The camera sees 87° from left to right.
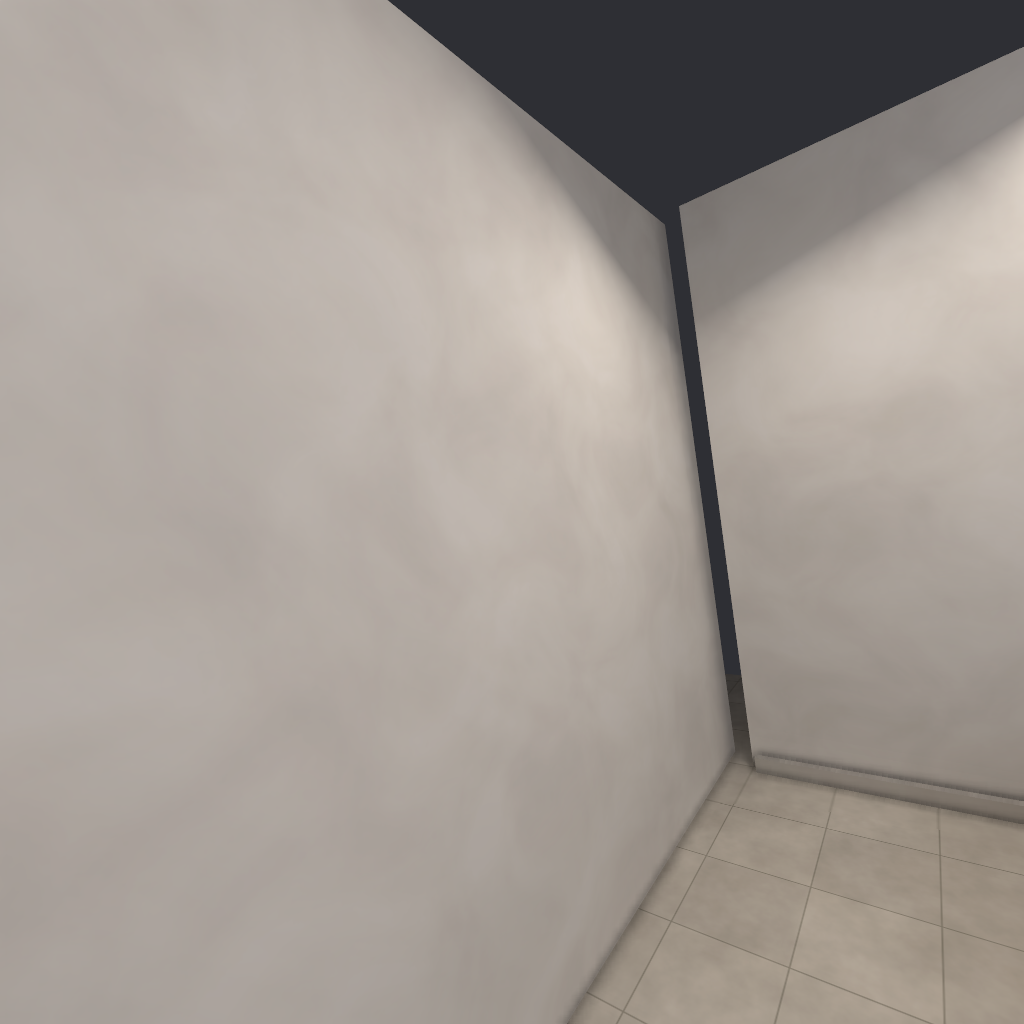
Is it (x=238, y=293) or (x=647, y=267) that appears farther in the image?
(x=647, y=267)

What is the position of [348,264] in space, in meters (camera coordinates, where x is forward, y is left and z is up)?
(0.971, 0.297, 0.450)

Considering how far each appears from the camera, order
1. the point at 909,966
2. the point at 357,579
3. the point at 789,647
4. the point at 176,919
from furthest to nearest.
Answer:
the point at 789,647, the point at 909,966, the point at 357,579, the point at 176,919

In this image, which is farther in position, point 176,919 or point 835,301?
point 835,301

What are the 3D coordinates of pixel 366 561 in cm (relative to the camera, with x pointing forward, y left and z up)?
(94.1, 25.6, -8.7)

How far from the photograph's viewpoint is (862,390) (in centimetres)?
183.8

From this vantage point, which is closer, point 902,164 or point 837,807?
point 902,164

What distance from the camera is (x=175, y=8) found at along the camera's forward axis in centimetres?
77.5

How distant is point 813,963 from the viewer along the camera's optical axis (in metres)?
1.31

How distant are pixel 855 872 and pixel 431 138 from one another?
2.27m

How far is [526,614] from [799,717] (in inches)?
57.11

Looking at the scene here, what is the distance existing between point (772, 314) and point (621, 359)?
2.126 feet

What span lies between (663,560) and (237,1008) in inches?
63.17

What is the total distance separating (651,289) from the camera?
2096mm

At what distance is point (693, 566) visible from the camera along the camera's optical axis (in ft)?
7.10

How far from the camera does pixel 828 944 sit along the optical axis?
53.50 inches

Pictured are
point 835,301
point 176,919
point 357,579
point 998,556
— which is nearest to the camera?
point 176,919

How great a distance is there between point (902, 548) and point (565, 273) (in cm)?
145.3

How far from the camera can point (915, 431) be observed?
1762 millimetres

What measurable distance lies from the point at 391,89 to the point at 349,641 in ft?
3.62

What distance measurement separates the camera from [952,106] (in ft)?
5.33

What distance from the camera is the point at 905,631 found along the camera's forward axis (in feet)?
6.03

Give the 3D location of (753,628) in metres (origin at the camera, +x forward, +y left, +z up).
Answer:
(2.145, -0.969, -0.467)
